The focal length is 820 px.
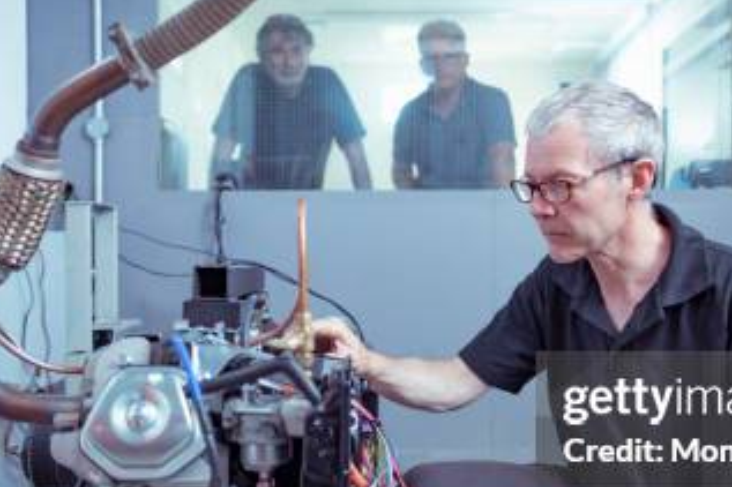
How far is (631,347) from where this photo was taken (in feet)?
4.54

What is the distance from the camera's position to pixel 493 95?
8.92ft

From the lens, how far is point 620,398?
1413mm

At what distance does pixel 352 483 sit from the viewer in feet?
3.20

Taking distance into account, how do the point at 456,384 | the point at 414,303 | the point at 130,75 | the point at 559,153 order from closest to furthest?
the point at 130,75 → the point at 559,153 → the point at 456,384 → the point at 414,303

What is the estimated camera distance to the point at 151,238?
8.84 ft

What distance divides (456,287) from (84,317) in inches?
44.9

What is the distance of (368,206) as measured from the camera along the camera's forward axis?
2.67 metres

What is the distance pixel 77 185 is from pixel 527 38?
1.55 meters

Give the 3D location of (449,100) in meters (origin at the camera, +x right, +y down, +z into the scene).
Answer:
(0.28, -0.47, 2.72)

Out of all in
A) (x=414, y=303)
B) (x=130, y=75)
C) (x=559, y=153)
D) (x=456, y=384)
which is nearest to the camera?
(x=130, y=75)

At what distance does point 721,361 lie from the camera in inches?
50.4

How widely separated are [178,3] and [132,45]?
7.07 ft

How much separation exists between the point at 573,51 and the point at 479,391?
1514 millimetres

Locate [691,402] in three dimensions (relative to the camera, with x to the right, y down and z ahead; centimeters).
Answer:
(54, 26, 133)

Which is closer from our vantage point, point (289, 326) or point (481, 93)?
point (289, 326)

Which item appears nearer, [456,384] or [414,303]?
[456,384]

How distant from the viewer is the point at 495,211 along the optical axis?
8.68 ft

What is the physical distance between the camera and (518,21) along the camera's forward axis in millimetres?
2724

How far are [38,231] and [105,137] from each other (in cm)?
196

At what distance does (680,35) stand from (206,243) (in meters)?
1.71

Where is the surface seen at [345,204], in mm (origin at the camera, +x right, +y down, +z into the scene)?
(-64, -126, 2673)
